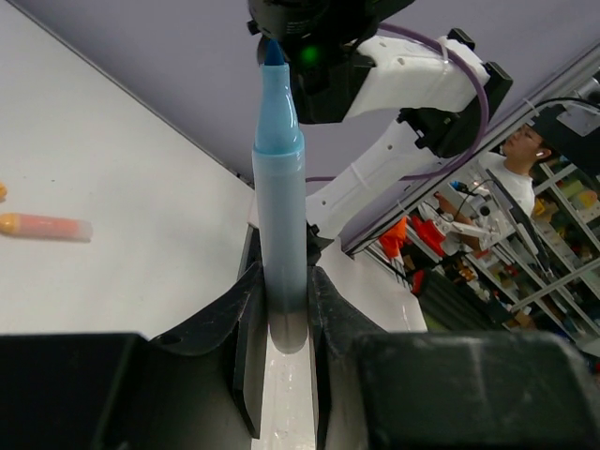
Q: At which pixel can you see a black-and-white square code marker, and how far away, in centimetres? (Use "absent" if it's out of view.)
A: absent
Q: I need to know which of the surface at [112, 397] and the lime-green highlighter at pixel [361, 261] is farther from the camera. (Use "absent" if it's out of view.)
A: absent
Q: Locate a blue marker and estimate the distance from the camera (centimetres). (Use "absent" if it's out of view.)
A: [279, 187], 10.2 cm
